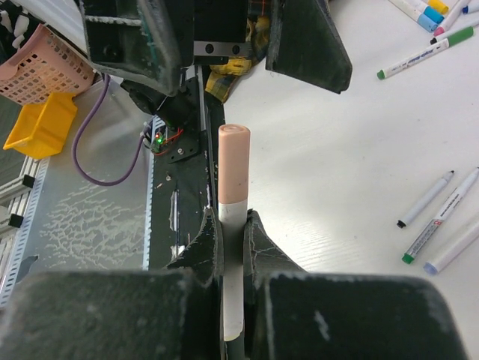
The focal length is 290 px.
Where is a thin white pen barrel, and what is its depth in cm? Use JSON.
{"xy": [447, 253], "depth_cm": 29.3}
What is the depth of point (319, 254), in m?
0.35
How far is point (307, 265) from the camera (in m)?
0.35
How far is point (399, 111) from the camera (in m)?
0.38
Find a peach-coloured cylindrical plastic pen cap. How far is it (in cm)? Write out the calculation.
Position in the image: (233, 142)
Endpoints: (233, 203), (234, 125)
Size in pixels = √((234 - 233)² + (203 - 125)²) = 78 px
True size ≈ 3.1 cm
Depth = focal length × true size / size in pixels = 290 × 3.1 / 78 = 11.5 cm
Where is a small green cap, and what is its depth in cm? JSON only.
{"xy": [408, 259], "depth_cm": 30.1}
